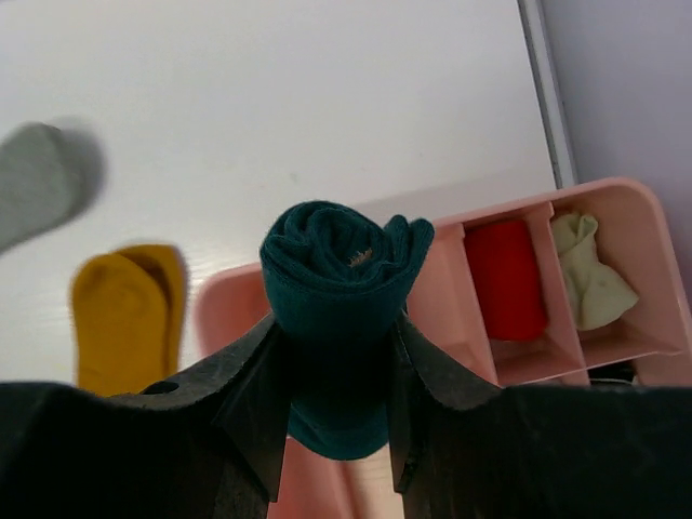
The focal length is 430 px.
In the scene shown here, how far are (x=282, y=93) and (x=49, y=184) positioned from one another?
21.0 centimetres

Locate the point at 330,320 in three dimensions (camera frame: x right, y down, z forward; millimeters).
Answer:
(-6, 16, 109)

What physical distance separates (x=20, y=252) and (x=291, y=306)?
369 millimetres

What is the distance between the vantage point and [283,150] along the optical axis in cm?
35.6

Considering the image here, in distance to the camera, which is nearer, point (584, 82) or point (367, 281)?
point (367, 281)

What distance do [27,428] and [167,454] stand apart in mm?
24

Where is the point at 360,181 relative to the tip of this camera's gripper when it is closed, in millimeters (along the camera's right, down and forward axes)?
(10, -82, 204)

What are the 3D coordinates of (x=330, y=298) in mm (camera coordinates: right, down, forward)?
(-6, 10, 104)

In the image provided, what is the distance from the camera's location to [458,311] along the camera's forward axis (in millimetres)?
326

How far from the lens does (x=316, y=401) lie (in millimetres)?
131

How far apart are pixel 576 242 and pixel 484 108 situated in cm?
13.2

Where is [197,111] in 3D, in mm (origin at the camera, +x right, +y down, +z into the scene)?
(-134, -124, 359)

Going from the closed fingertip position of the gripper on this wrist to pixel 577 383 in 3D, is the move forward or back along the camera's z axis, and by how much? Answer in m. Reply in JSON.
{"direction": "forward", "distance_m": 0.134}

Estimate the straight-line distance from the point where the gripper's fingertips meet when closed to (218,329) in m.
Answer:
0.17

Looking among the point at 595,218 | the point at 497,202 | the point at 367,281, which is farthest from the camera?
the point at 497,202

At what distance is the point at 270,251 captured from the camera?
4.42 inches

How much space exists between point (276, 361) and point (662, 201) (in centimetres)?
31.3

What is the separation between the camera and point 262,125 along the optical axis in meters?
0.36

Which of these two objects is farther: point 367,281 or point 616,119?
point 616,119

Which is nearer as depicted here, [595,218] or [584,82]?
[595,218]

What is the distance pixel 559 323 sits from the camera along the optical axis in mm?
298

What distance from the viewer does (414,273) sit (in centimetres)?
11.4

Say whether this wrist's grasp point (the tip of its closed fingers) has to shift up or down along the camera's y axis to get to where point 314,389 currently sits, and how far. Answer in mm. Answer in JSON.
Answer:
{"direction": "down", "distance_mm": 21}

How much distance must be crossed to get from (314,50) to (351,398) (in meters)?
0.32

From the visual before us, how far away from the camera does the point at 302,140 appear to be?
1.168 feet

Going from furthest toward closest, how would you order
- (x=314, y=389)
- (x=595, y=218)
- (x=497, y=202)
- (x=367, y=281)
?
(x=497, y=202) → (x=595, y=218) → (x=314, y=389) → (x=367, y=281)

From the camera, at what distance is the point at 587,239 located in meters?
0.31
